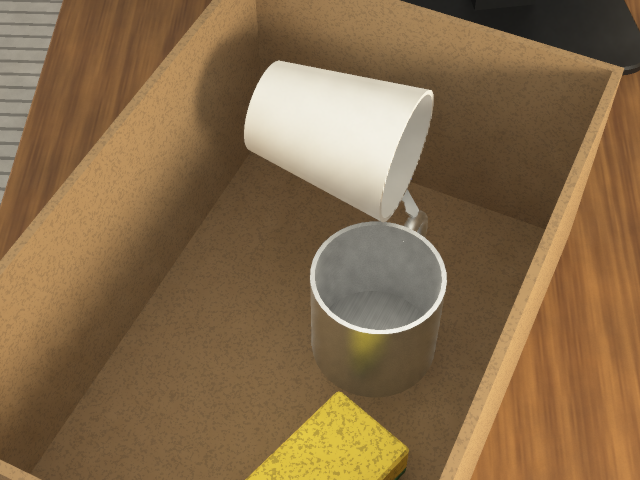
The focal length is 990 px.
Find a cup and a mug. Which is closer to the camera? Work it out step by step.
Cup: pixel (341, 132), depth: about 59.8 cm
Mug: pixel (376, 296), depth: about 70.2 cm
Depths: 59.8 < 70.2
Answer: cup
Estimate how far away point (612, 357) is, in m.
0.68
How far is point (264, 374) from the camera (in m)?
0.67
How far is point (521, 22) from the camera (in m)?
0.87
